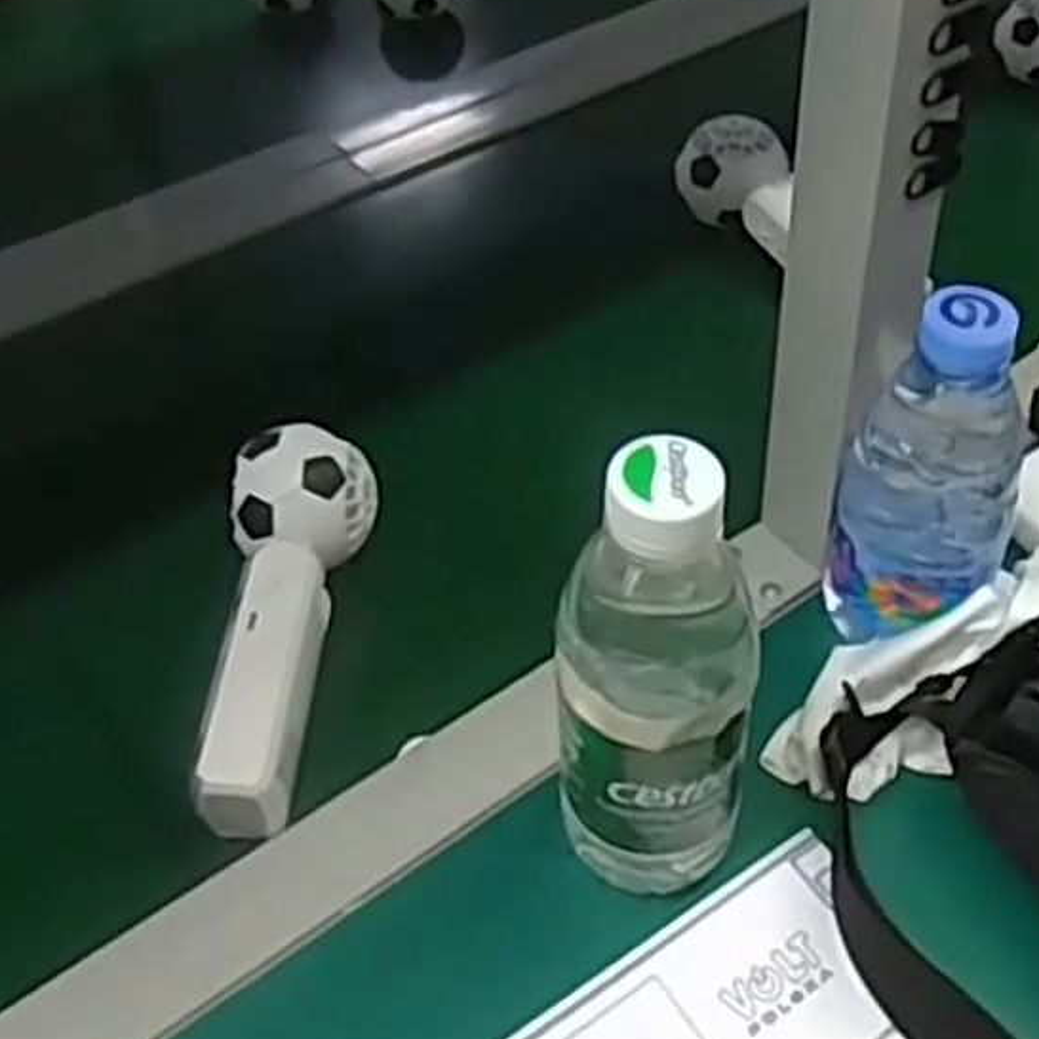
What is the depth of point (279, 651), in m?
0.484
